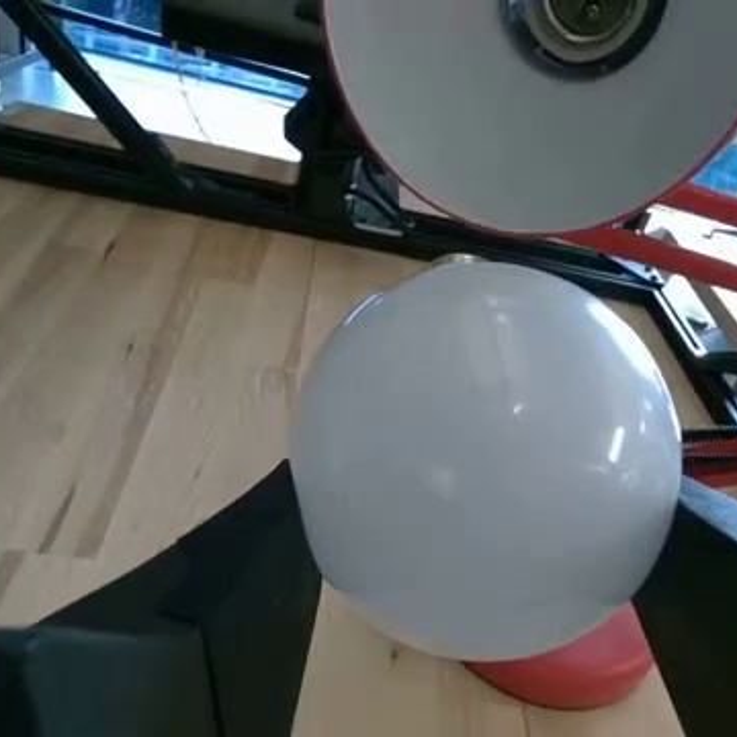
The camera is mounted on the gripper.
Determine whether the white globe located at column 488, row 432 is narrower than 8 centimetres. yes
